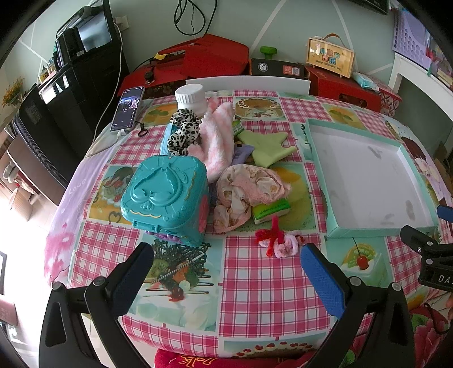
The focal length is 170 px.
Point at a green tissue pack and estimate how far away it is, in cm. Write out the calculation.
Pixel: (270, 211)
Edge pixels: (252, 216), (289, 204)
Size in pixels = √((289 − 252)² + (216 − 204)²) = 39 px
Actual size ≈ 4.8 cm
Distance from the camera = focal length × actual size ÷ size in pixels = 170 × 4.8 ÷ 39 = 20.9 cm
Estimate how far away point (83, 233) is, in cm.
21.7
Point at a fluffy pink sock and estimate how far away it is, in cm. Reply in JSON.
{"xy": [218, 138], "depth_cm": 22.8}
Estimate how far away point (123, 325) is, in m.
0.141
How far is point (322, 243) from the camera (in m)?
0.191
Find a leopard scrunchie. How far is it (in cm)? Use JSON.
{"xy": [181, 133], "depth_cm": 22.7}
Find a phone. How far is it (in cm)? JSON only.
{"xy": [129, 109], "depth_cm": 38.1}
